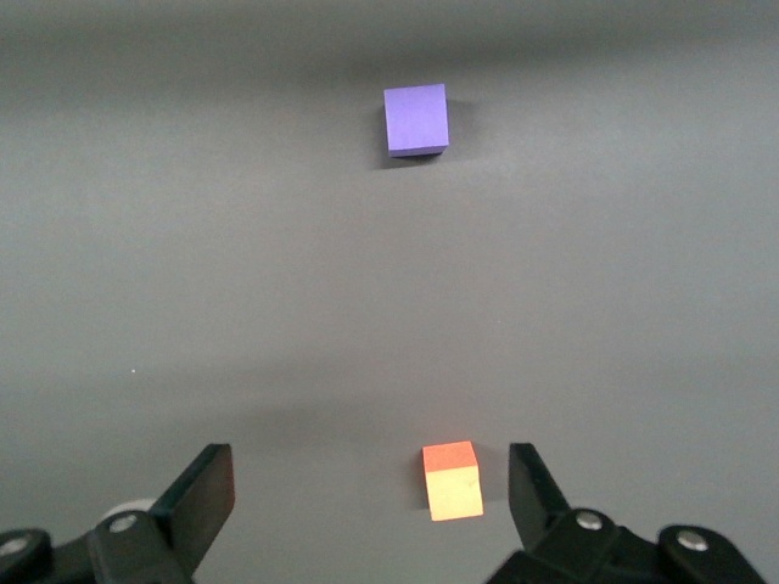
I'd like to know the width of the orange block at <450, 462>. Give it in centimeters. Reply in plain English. It measures about 6.1 cm.
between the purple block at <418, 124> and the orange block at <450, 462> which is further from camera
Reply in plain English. My answer is the orange block.
